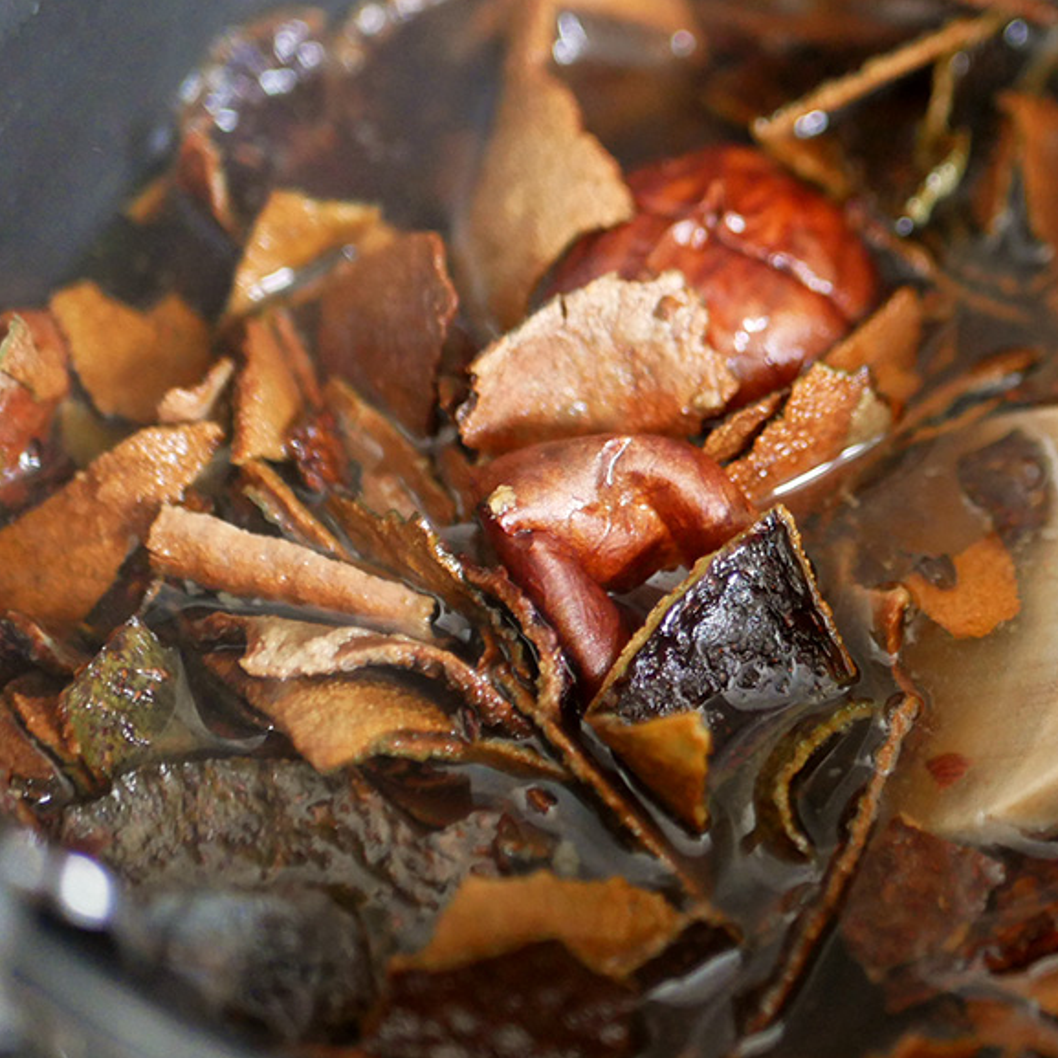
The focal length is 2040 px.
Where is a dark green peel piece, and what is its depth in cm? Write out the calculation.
Pixel: (734, 635)
Edge pixels: (593, 710), (818, 591)
Apparent size = sqrt((818 - 593)^2 + (710 - 591)^2) = 255 px
True size: about 2.4 cm
Depth = focal length * true size / apparent size = 2040 * 2.4 / 255 = 19.2 cm
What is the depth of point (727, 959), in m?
0.18
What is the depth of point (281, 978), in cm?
17.2
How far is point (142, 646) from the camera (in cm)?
19.6
